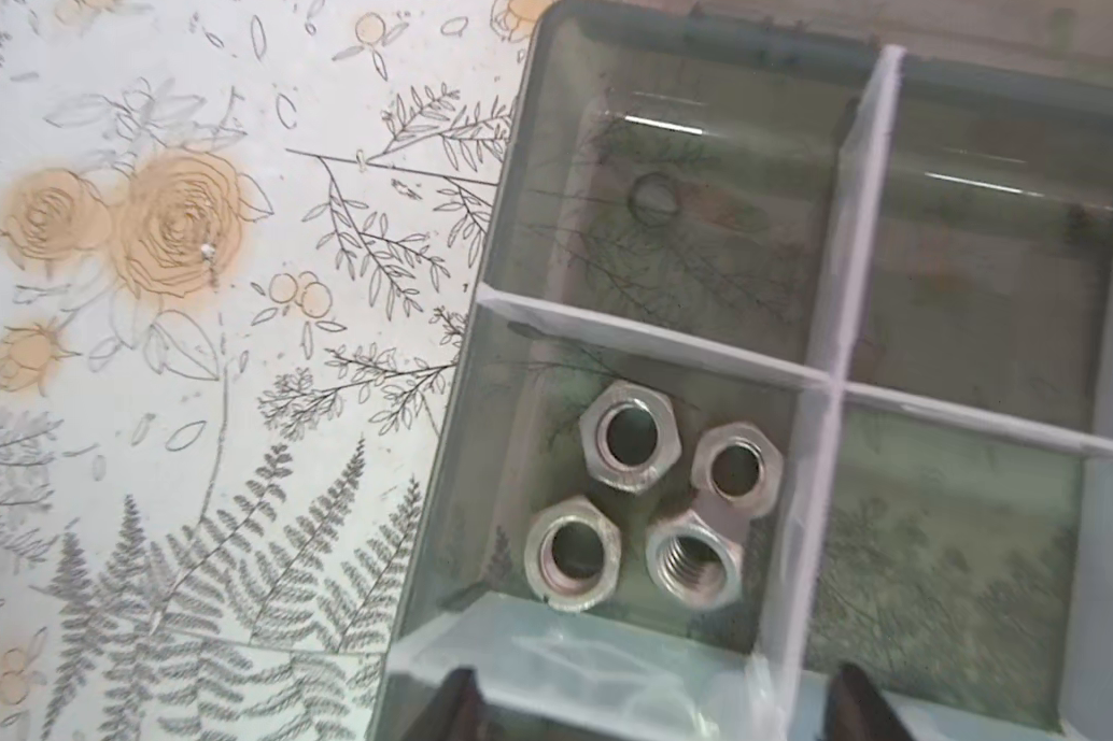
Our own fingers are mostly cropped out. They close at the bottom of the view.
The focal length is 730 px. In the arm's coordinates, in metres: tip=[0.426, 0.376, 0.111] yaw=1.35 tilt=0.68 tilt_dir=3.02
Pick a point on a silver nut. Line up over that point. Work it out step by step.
Silver nut: at (627, 422)
Where the gripper would land: (673, 600)
Error right in the picture ~ -0.012 m
Error up in the picture ~ 0.040 m
Picture right, in the arm's axes = (cos(yaw), sin(yaw)) = (cos(1.35), sin(1.35)) = (0.219, 0.976)
Picture up, in the arm's axes = (-sin(yaw), cos(yaw)) = (-0.976, 0.219)
Move = error right * picture right + error up * picture up = -0.012 * (0.219, 0.976) + 0.040 * (-0.976, 0.219) = (-0.042, -0.003) m
Target = tip + move = (0.426, 0.376) + (-0.042, -0.003) = (0.384, 0.373) m
Distance to move = sqrt((-0.042)**2 + (-0.003)**2) = 0.042 m
Lined up before the move (within 0.02 m)? 0.042 >= 0.02, so no
